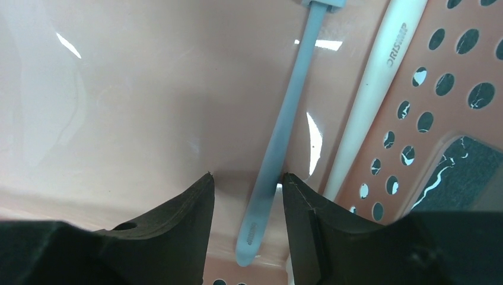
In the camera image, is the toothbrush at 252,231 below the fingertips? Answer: yes
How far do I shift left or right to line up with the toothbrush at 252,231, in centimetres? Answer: right 0.8 centimetres
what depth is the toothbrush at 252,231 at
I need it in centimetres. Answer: 16.4 centimetres
